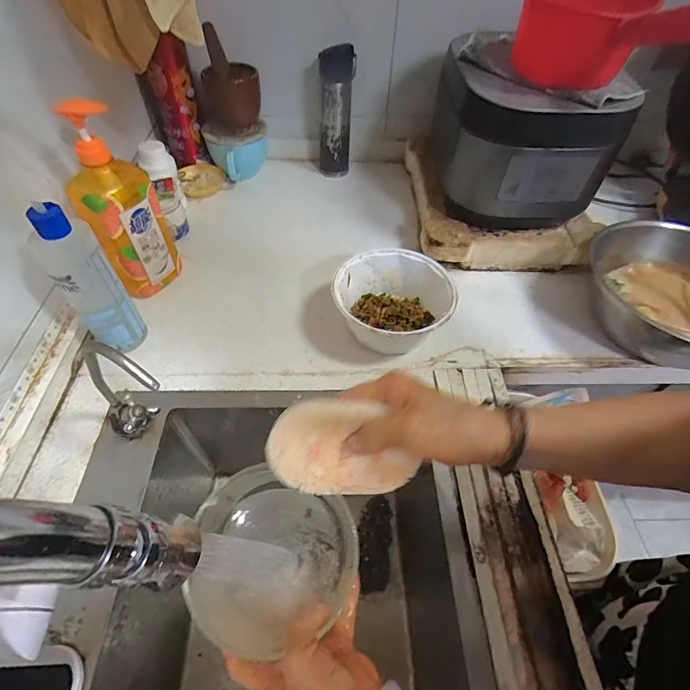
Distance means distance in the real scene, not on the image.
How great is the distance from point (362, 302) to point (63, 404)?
42.5 cm

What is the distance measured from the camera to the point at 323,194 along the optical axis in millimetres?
787

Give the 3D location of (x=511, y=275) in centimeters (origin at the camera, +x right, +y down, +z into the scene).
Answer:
(28.7, -12.0, 67.9)

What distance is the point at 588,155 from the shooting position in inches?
21.84

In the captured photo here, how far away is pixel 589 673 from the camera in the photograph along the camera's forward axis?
353mm

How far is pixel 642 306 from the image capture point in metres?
0.574

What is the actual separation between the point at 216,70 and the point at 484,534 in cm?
81.9

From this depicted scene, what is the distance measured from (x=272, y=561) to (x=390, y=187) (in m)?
0.769

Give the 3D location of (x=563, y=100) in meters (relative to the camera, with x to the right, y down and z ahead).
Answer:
(0.281, -0.315, 0.507)

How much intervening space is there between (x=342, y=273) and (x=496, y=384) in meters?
0.262

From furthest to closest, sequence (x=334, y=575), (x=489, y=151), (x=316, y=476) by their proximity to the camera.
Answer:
1. (x=489, y=151)
2. (x=334, y=575)
3. (x=316, y=476)

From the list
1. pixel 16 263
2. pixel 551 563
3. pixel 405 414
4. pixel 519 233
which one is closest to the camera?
pixel 405 414

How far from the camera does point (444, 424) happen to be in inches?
10.38

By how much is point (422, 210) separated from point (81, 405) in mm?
640

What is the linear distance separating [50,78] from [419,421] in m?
0.625

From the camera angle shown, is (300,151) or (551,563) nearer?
(551,563)

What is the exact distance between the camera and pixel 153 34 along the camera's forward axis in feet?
1.371

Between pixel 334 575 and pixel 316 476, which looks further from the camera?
pixel 334 575

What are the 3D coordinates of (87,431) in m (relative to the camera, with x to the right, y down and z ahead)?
(-0.317, 0.107, 0.484)

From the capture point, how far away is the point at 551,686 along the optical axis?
1.141 feet

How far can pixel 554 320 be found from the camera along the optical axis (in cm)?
61.7

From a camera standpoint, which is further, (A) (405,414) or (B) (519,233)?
(B) (519,233)

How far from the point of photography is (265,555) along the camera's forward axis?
0.371 meters
